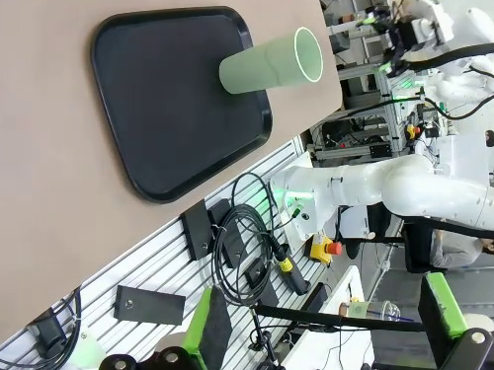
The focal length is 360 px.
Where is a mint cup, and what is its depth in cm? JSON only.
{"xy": [288, 60], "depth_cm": 50.5}
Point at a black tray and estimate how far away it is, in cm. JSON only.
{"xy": [181, 129], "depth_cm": 50.6}
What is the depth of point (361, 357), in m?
1.253
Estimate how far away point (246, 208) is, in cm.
84.6
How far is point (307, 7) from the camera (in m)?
0.889
